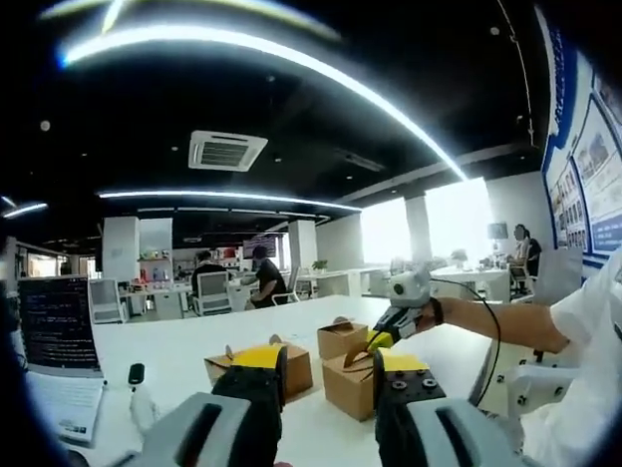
- Would the spot at pixel column 162, row 210 be farther from the viewpoint than the spot at pixel column 248, row 314? Answer yes or no.
- Yes.
- The spot at pixel column 248, row 314 is how far from the spot at pixel column 401, row 112? I need it in feet. Roughly is fine.
- 8 feet.
- Measure the spot at pixel column 162, row 210 to the spot at pixel column 282, row 82, straight line. I need it in feet. Roughly is fine.
- 14 feet.
- How far from the camera would you say the spot at pixel column 305, row 89 is? I need it in feet. Roughly is fine.
- 6 feet.
- Determine whether the spot at pixel column 466, row 227 or the spot at pixel column 401, row 112 is closer to the camera.
- The spot at pixel column 401, row 112.
- Can you estimate how far the spot at pixel column 466, row 227 is from the spot at pixel column 305, row 89? I need it in feet. Roughly is fine.
- 13 feet.
- distance camera the spot at pixel column 282, row 82
I need it in feet. Roughly is fine.
- 6 feet.
